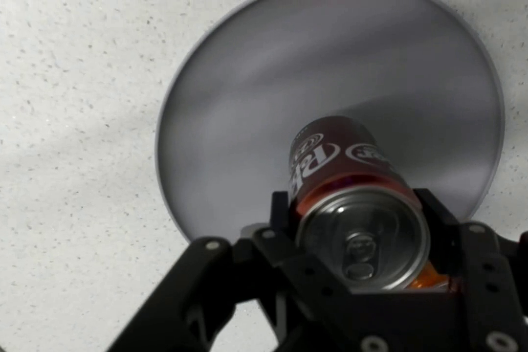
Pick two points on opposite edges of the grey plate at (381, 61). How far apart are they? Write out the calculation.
True span ≈ 25.3 cm
Edges: (158, 128), (500, 96)
Span in pixels = sqrt((500 - 158)^2 + (128 - 96)^2) = 343 px
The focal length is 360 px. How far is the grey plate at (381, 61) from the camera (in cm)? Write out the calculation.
Distance from the camera = focal length * true span / span in pixels = 360 * 25.3 / 343 = 26.6 cm
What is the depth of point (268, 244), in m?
0.116
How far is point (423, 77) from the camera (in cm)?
26.0
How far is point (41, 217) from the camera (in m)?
0.292
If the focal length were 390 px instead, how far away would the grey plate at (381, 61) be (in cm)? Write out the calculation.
Distance from the camera = focal length * true span / span in pixels = 390 * 25.3 / 343 = 28.8 cm
